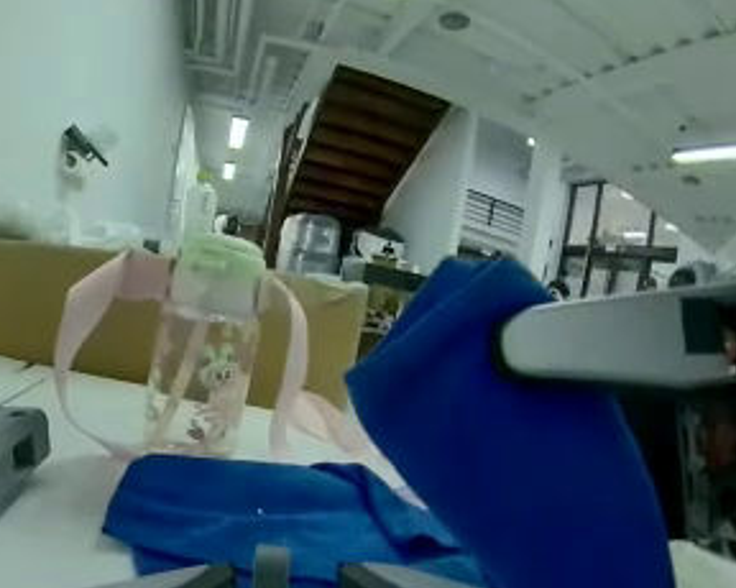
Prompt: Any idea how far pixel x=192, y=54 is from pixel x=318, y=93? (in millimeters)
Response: Roughly 1329 mm.

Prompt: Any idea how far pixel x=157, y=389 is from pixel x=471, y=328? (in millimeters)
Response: Roughly 233 mm.

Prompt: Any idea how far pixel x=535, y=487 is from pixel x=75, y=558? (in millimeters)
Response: Roughly 221 mm.

